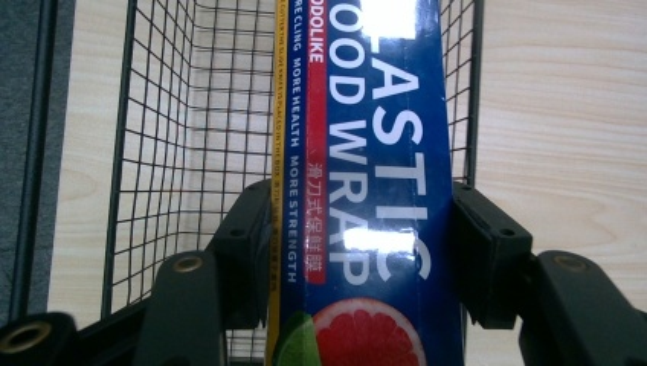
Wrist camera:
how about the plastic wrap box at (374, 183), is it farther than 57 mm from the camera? Yes.
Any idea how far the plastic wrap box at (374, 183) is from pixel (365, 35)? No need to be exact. 40 mm.
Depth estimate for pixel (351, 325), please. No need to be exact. 71 mm.
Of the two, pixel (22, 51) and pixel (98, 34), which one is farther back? Pixel (22, 51).
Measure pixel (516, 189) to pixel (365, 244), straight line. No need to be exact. 193 mm.
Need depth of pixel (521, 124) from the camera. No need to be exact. 225 mm.
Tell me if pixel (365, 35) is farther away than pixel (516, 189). No.
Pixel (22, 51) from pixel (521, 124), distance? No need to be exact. 976 mm.
